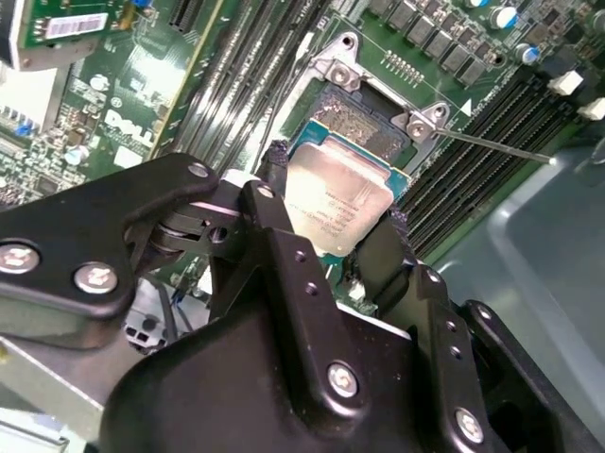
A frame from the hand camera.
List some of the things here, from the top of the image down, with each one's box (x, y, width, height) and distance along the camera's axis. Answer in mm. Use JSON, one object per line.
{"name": "green computer motherboard", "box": [0, 0, 605, 262], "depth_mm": 179}
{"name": "green circuit board", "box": [0, 0, 605, 206], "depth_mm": 192}
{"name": "green circuit board", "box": [23, 0, 111, 47], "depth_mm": 117}
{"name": "blue and silver capacitor", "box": [490, 7, 28, 22], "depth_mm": 153}
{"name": "white plastic connector", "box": [295, 32, 20, 29], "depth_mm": 171}
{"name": "blue and silver capacitor", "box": [515, 43, 25, 22], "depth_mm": 159}
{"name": "black memory slot", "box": [402, 69, 174, 189], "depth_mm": 178}
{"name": "white plastic connector", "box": [548, 70, 35, 26], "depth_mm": 156}
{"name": "metal CPU socket", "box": [309, 86, 101, 76], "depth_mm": 183}
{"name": "white plastic connector", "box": [578, 97, 27, 24], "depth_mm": 160}
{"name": "metal CPU socket", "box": [285, 137, 109, 120], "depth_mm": 142}
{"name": "blue and silver capacitor", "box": [63, 145, 27, 21], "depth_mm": 203}
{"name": "white plastic connector", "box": [349, 281, 17, 21], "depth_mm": 226}

